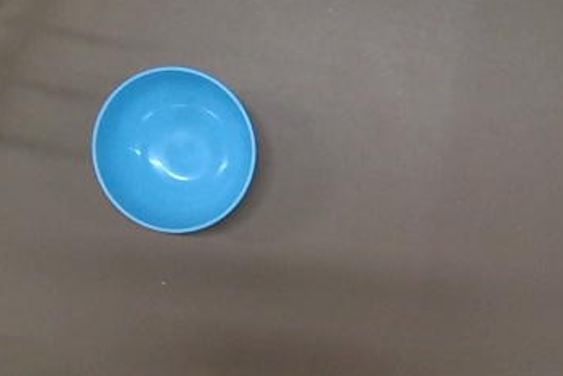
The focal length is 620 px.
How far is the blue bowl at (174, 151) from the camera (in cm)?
51.5
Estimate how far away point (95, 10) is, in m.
0.544
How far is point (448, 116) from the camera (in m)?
0.552
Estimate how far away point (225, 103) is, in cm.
51.6
